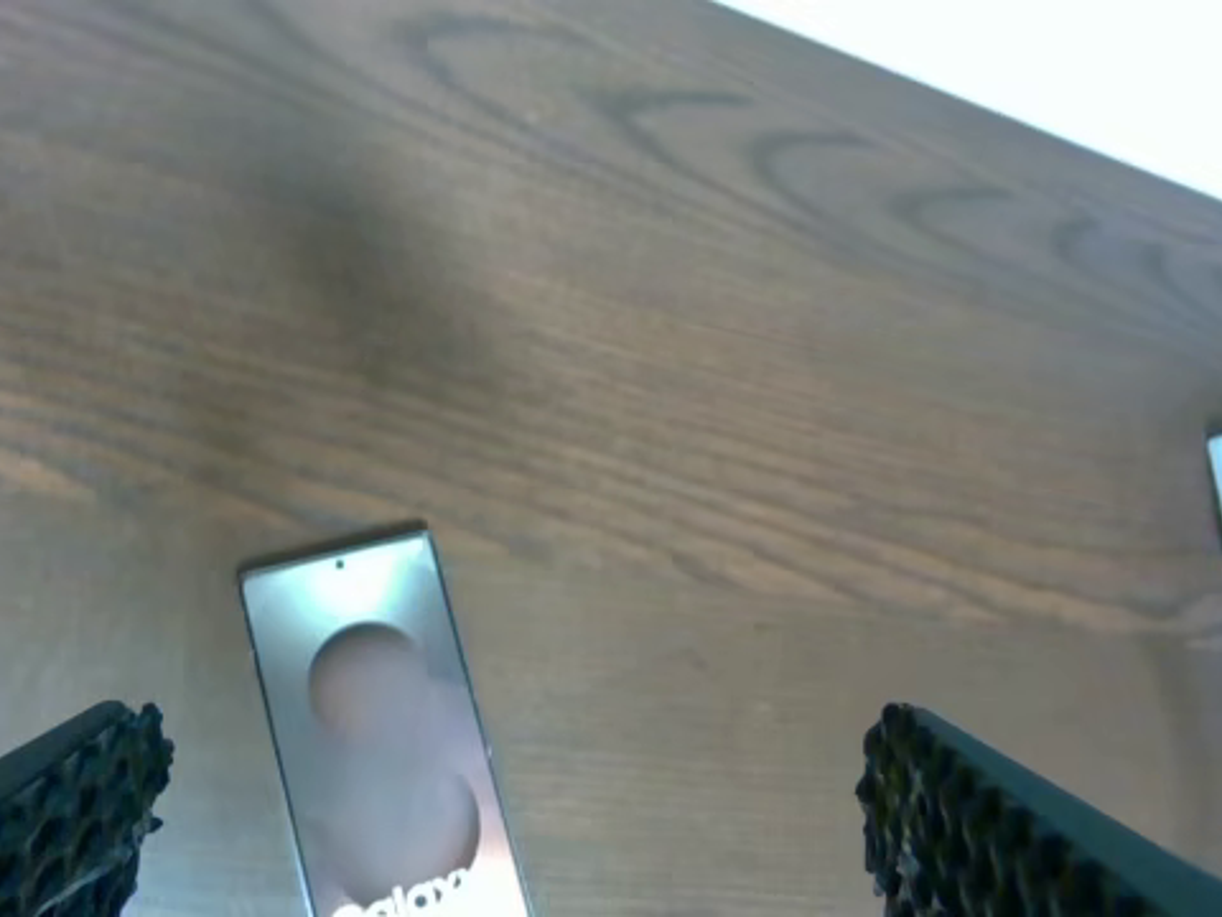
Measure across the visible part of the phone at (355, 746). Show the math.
Actual size ≈ 7.5 cm
Edges: (281, 765), (478, 716)
Apparent size = √((478 - 281)² + (765 - 716)²) = 203 px
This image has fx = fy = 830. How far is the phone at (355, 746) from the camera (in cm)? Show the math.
Distance = focal length × actual size / apparent size = 830 × 7.5 / 203 = 30.7 cm
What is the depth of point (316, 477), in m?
0.334
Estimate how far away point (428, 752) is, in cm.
31.2
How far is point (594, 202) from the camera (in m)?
0.421
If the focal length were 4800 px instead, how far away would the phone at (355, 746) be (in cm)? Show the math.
Distance = focal length × actual size / apparent size = 4800 × 7.5 / 203 = 177.3 cm
